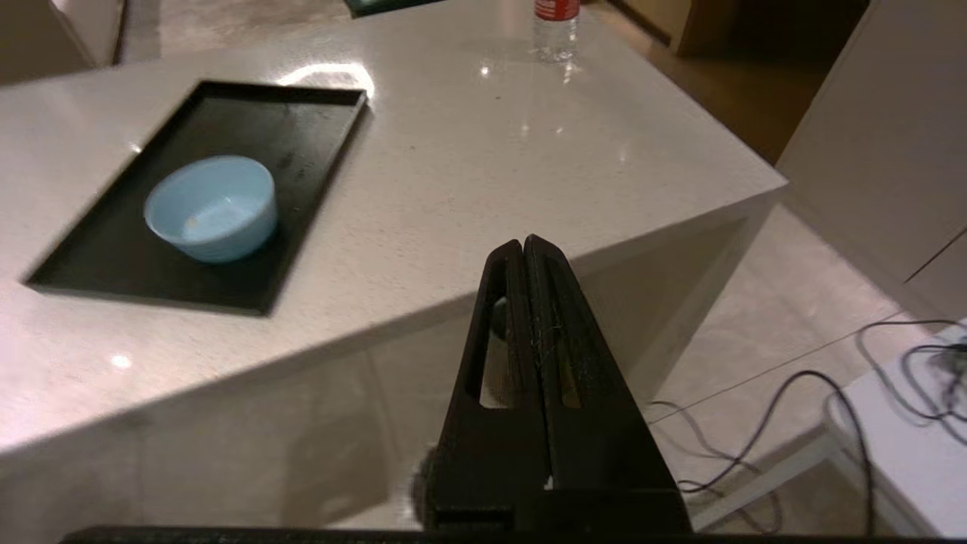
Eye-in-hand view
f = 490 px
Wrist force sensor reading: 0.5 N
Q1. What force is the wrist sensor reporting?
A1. 0.5 N

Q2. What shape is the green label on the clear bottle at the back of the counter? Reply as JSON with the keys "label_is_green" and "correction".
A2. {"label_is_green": false, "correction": "The label on the bottle is red, not green; it wraps around the bottle as a band."}

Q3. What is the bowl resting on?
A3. The bowl is resting on a black tray.

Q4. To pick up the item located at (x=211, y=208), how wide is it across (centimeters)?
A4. 12.5 centimeters

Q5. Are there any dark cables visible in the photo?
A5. Yes, dark cables are visible on the right side.

